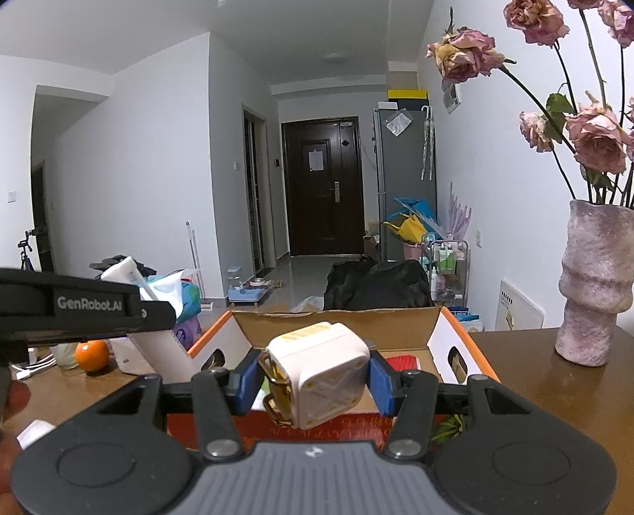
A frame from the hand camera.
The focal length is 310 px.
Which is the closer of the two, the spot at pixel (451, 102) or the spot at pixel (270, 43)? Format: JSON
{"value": "spot at pixel (451, 102)"}

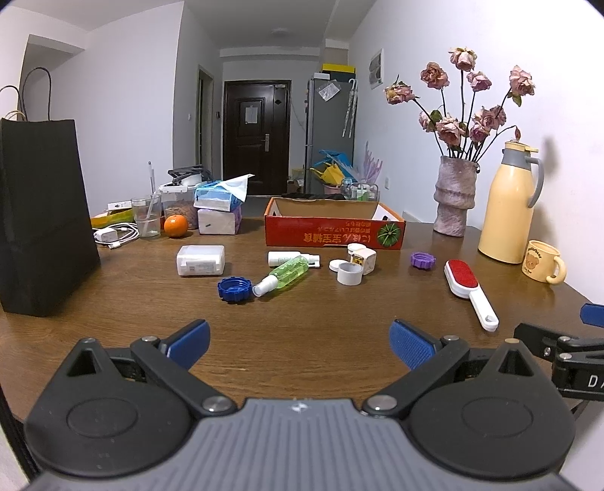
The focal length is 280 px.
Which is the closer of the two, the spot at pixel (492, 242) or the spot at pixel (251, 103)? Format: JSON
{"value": "spot at pixel (492, 242)"}

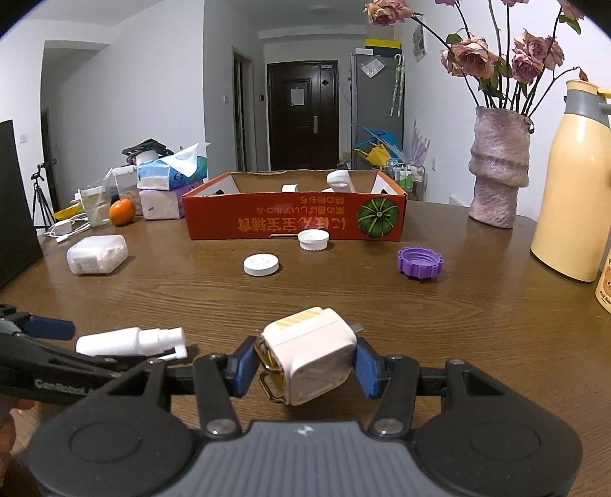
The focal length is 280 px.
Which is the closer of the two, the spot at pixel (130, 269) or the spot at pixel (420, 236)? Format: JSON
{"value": "spot at pixel (130, 269)"}

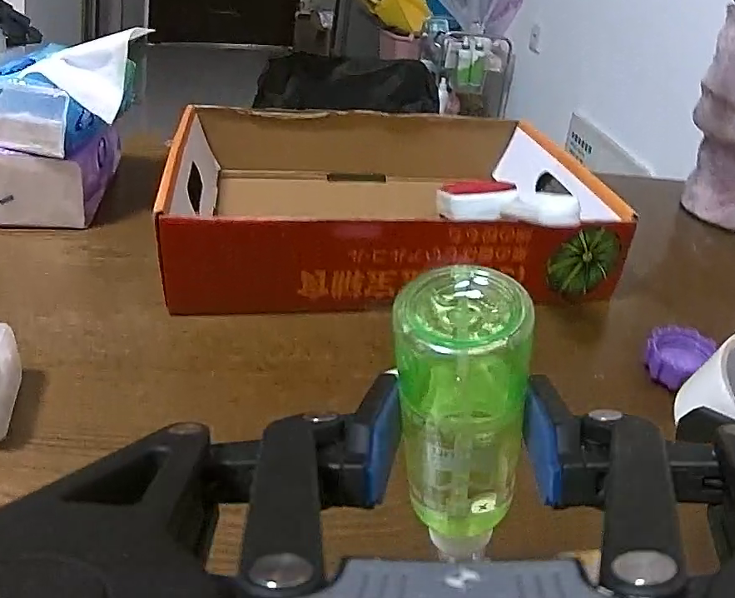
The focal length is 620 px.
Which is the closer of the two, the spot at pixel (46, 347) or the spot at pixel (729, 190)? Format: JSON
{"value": "spot at pixel (46, 347)"}

